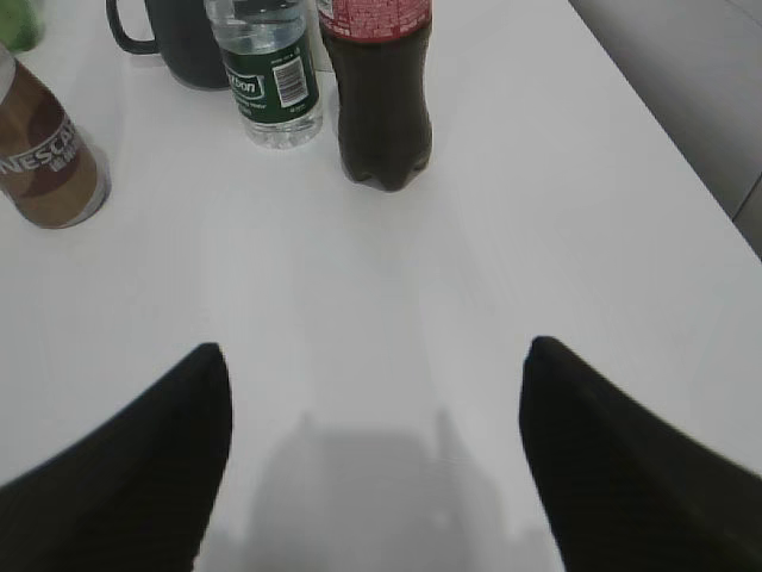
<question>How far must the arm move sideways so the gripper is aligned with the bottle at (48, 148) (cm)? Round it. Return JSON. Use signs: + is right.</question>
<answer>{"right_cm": -18}</answer>
